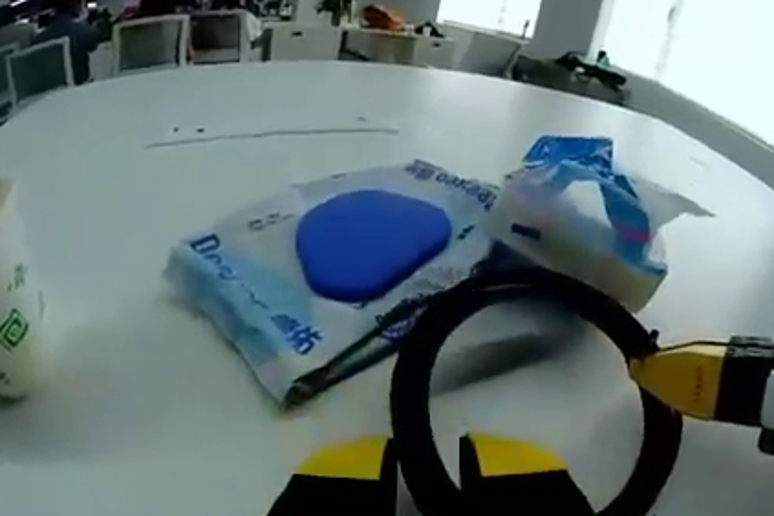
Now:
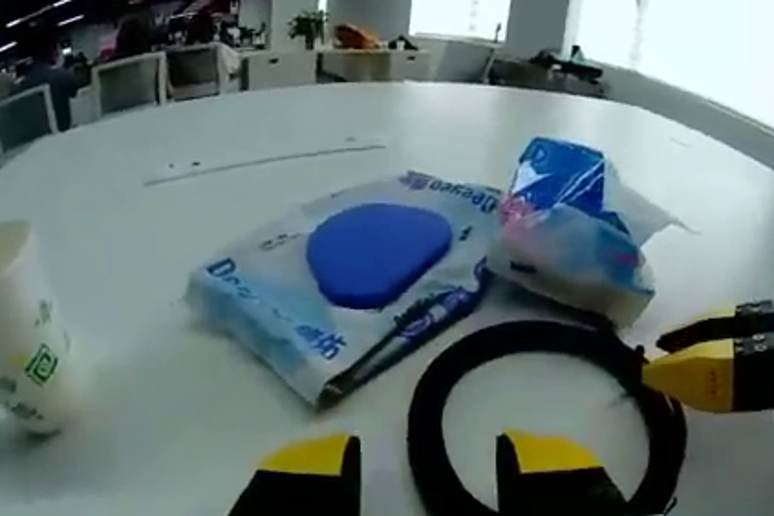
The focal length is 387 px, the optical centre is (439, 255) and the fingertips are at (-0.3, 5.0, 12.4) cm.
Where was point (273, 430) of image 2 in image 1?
[244, 420]
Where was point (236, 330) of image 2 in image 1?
[212, 312]
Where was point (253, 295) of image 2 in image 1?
[234, 276]
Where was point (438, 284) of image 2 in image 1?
[428, 284]
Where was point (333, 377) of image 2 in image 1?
[304, 375]
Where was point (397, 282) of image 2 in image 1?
[387, 277]
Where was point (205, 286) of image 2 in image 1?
[186, 262]
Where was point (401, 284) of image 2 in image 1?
[390, 280]
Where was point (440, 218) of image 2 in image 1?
[441, 213]
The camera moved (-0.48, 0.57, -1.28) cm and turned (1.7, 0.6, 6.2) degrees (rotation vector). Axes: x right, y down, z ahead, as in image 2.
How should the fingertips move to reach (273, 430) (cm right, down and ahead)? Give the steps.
Same point in image 1: (244, 420)
Lens distortion: too large to triangulate
Estimated depth: about 13.9 cm
Right of the camera: about -6.9 cm
Down from the camera: about 7.3 cm
From the fingertips = (right, down, depth) - fingertips = (-6.9, 7.3, 13.9) - (-0.3, 5.0, 12.4) = (-6.6, 2.3, 1.5) cm
Between the fingers? no
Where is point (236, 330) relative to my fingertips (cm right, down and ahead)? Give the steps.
Same point in image 1: (212, 312)
Lens distortion: too large to triangulate
Estimated depth: about 17.0 cm
Right of the camera: about -10.0 cm
Down from the camera: about 3.7 cm
From the fingertips = (right, down, depth) - fingertips = (-10.0, 3.7, 17.0) - (-0.3, 5.0, 12.4) = (-9.7, -1.3, 4.6) cm
Between the fingers? no
